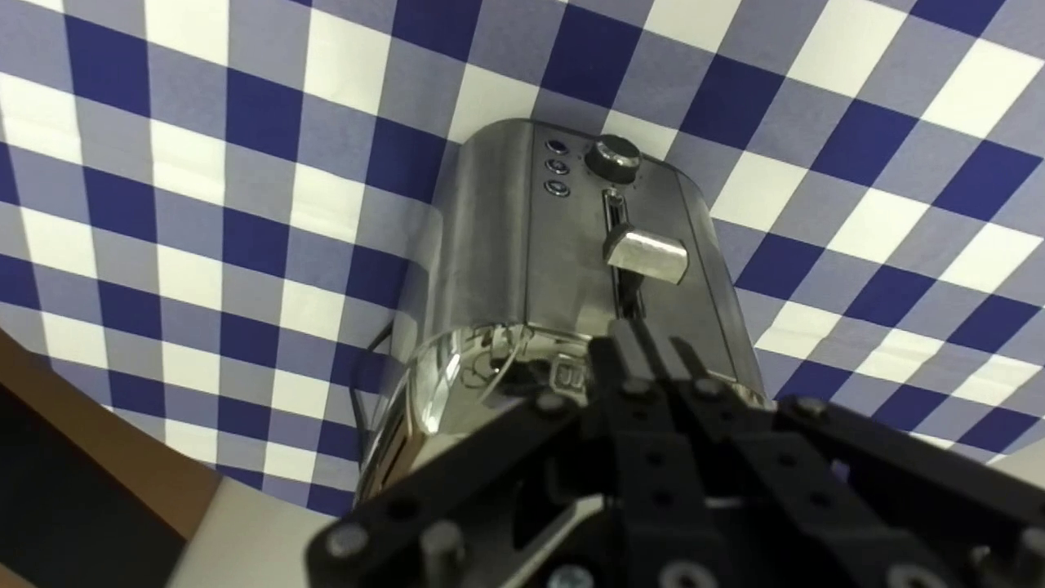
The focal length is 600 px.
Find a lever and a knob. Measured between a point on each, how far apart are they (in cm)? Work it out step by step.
Lever: pixel (647, 255), depth ≈ 20.7 cm
Knob: pixel (615, 159), depth ≈ 27.6 cm
Gap across the image ≈ 4.9 cm
Depth gap = 27.6 - 20.7 = 6.9 cm
Total distance = sqrt(gap across the image^2 + depth gap^2) = sqrt(4.9^2 + 6.9^2) = 8.5 cm
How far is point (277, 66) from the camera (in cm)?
30.6
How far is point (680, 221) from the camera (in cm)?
27.1
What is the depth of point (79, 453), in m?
0.77
